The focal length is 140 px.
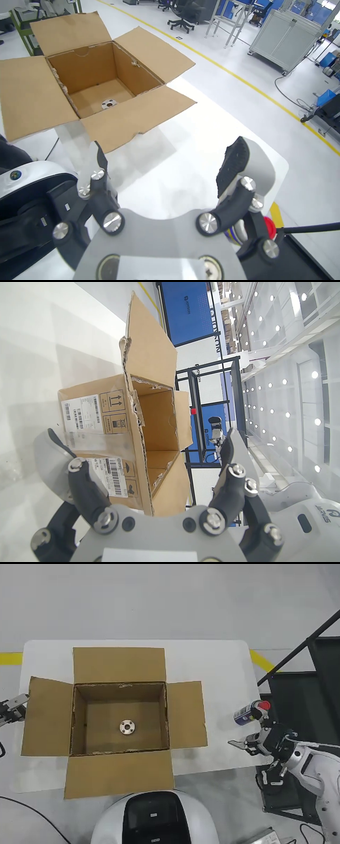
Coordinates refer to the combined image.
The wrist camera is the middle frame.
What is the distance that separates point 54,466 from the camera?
7.3 centimetres

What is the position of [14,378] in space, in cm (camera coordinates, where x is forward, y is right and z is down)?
(19.4, -24.4, -6.9)

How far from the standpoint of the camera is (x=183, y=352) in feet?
10.14

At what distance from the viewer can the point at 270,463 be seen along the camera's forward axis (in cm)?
542.0

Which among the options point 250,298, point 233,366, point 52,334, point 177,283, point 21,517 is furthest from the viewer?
point 250,298

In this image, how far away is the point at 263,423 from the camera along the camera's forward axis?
5.86 metres

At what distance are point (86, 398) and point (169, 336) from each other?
3.46 m

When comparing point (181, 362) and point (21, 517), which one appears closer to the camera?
point (21, 517)

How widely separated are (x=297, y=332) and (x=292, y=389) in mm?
1631

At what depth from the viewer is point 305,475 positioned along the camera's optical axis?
14.113ft

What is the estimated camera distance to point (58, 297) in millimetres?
270

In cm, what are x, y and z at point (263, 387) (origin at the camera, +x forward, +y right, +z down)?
(568.3, 361.2, -133.1)

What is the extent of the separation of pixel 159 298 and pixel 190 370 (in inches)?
122.60

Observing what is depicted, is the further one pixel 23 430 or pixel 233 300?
pixel 233 300

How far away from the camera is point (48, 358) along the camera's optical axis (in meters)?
0.25

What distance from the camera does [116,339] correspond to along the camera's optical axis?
1.510ft

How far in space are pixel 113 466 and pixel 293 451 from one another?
20.088ft
